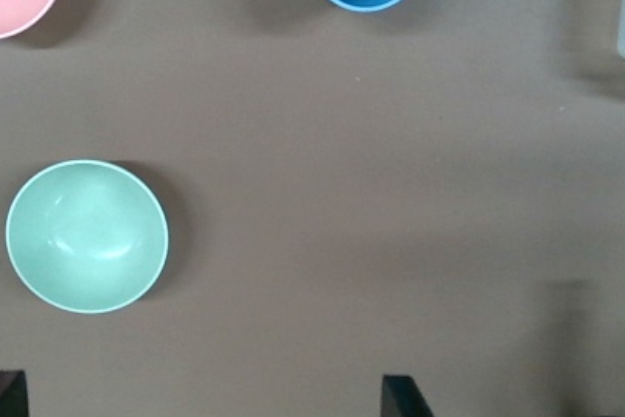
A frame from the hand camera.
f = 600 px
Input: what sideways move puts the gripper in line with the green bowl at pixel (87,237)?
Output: Just about 13 centimeters to the left.
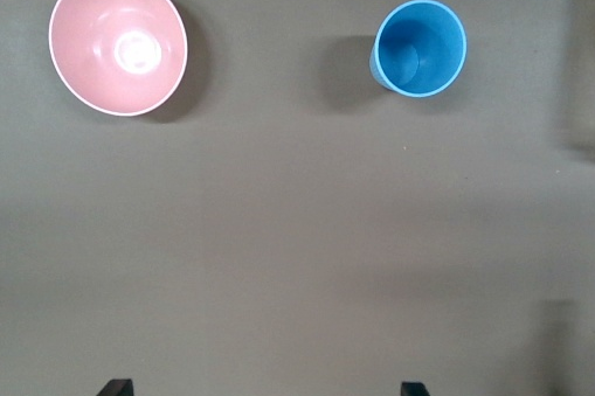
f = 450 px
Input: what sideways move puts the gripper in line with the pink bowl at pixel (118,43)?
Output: Just about 18 centimeters to the left.
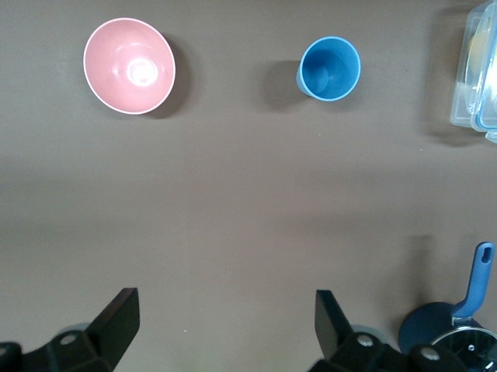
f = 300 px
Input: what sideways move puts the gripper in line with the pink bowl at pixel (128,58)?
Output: Just about 18 centimeters to the left.
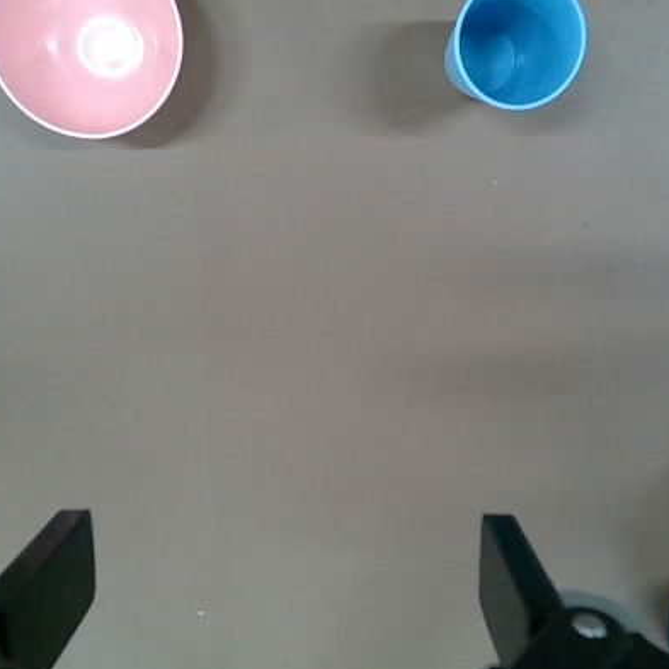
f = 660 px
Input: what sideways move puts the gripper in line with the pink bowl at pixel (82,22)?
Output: Just about 17 centimeters to the left.
